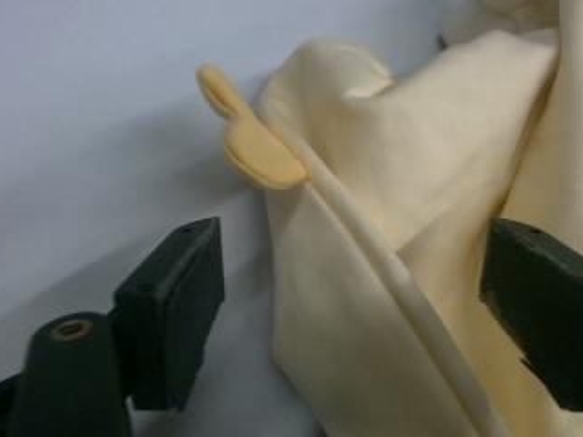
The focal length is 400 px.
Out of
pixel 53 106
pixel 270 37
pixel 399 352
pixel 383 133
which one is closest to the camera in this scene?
pixel 399 352

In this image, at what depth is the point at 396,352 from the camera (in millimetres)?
86

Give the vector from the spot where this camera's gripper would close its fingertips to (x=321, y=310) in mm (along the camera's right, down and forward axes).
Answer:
(-10, 14, -20)

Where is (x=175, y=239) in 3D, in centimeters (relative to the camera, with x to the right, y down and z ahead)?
(-2.4, 0.4, 8.3)

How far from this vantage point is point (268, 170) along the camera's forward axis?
3.76 inches

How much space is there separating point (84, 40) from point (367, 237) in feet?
0.420

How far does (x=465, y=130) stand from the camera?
5.08 inches

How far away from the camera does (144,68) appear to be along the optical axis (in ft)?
0.493

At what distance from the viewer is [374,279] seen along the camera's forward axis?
0.089 m

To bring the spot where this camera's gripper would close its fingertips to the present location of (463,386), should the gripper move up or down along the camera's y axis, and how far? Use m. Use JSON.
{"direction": "down", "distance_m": 0.029}

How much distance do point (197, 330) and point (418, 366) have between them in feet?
0.155

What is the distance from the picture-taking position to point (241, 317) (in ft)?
0.400

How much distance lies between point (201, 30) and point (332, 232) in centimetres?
12.0

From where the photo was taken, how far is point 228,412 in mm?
110

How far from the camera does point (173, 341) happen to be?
0.066 metres

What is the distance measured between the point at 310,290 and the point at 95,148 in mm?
87

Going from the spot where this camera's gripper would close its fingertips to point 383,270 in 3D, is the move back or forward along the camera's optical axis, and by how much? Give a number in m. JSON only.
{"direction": "back", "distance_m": 0.024}

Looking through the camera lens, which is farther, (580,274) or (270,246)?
(270,246)

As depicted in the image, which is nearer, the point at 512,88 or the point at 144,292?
the point at 144,292

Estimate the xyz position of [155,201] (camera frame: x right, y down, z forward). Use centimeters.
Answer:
(-4.3, -0.5, 13.0)

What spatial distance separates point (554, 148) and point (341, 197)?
0.106 meters

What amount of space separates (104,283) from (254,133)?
0.199 ft

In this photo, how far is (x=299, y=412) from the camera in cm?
10.2

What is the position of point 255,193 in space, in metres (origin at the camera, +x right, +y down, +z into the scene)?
(-0.012, -0.009, 0.142)

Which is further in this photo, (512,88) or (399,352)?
(512,88)

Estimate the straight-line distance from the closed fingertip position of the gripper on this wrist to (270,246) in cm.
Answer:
3.3

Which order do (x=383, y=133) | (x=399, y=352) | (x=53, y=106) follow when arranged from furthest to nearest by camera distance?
(x=53, y=106), (x=383, y=133), (x=399, y=352)
